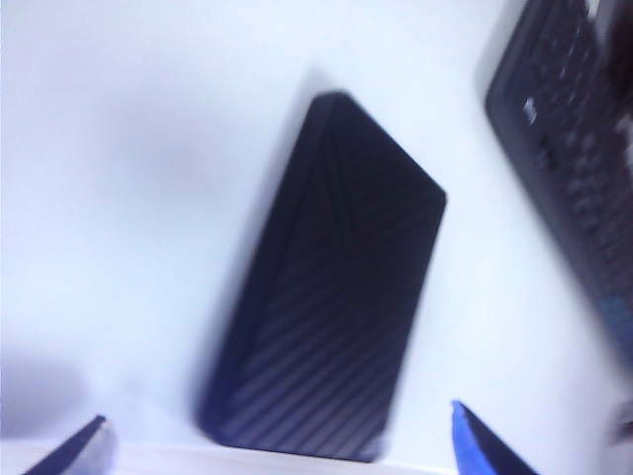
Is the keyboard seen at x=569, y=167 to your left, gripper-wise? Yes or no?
No
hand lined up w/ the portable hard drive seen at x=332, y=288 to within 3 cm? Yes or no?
Yes
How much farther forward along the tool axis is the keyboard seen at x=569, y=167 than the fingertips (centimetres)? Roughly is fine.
21 cm
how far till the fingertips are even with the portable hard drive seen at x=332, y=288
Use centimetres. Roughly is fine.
6 cm
